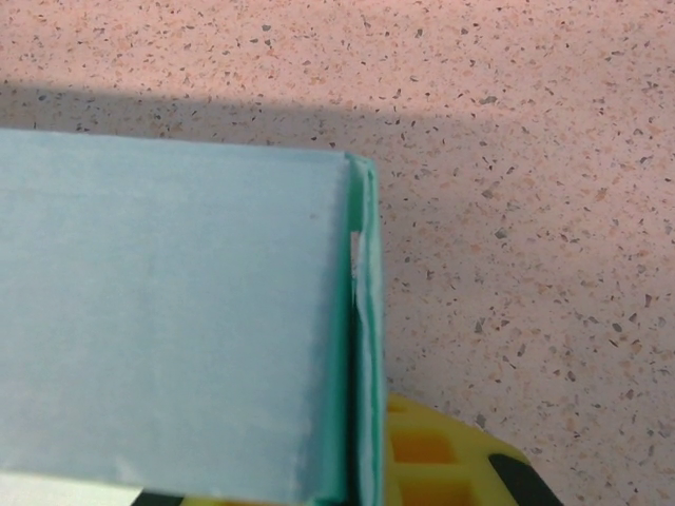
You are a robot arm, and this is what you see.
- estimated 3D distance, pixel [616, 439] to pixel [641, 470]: 11 millimeters.
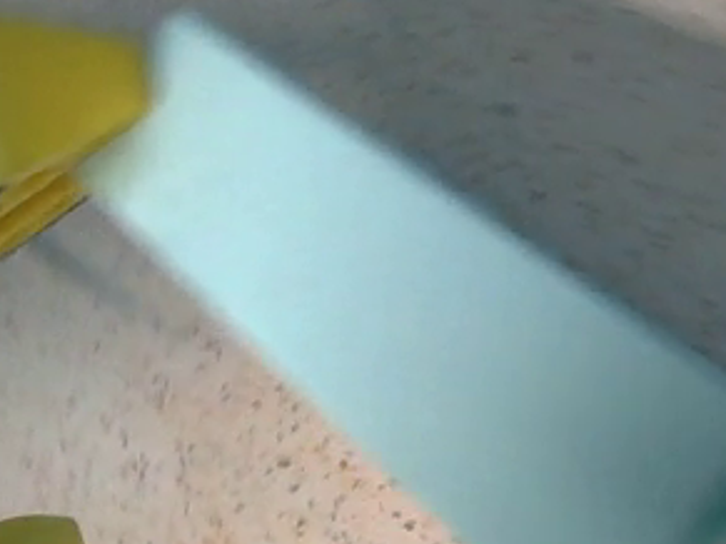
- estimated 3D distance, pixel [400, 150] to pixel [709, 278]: 103 millimeters.
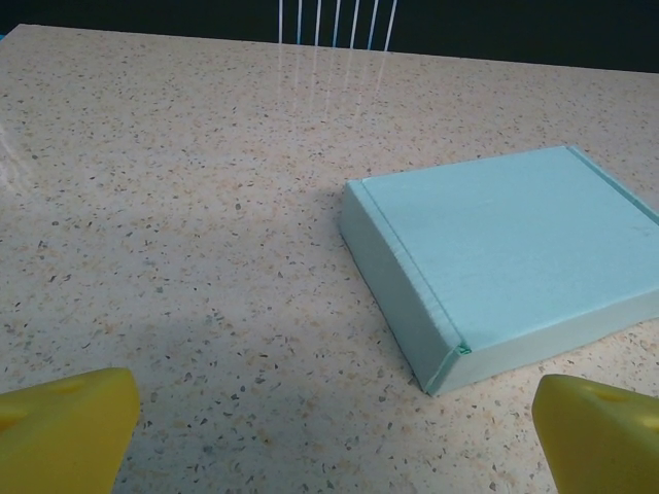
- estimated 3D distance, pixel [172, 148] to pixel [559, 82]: 391 millimeters.
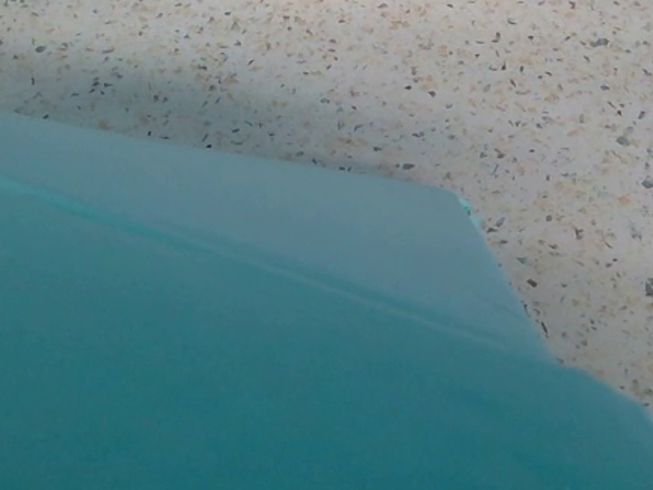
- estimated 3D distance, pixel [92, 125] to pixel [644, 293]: 181 millimeters.
